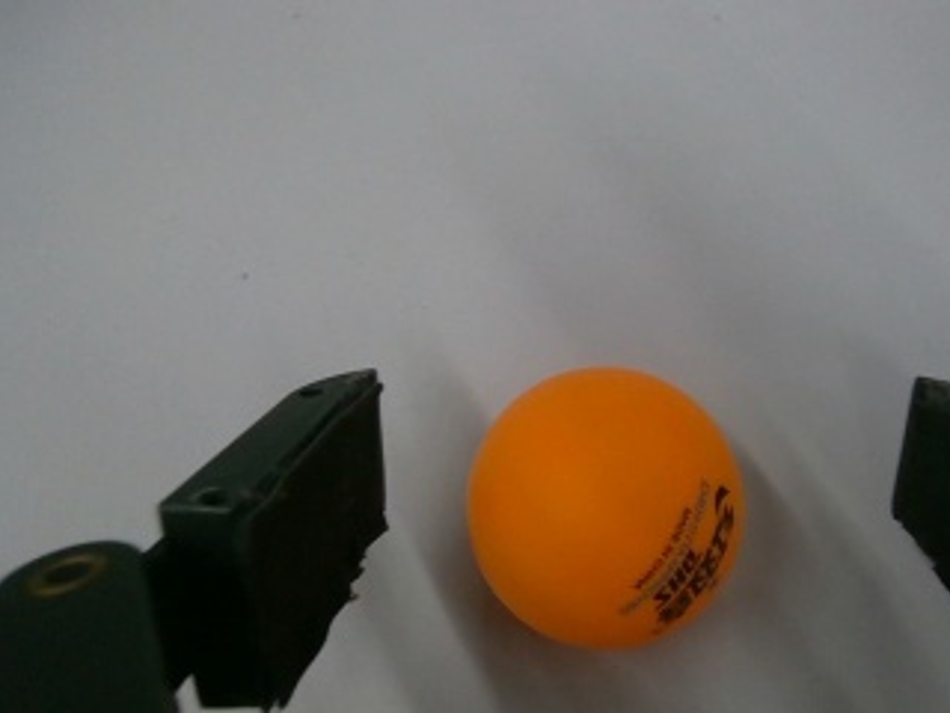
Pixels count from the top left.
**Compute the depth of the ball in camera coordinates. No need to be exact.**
8 cm

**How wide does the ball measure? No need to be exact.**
4 cm

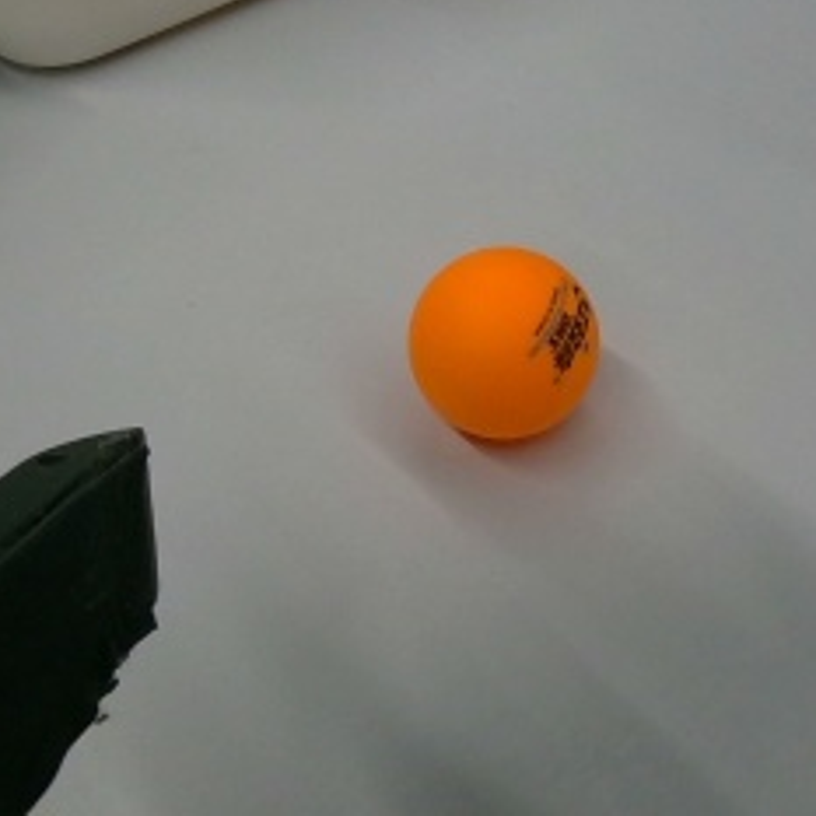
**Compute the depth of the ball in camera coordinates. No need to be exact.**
14 cm

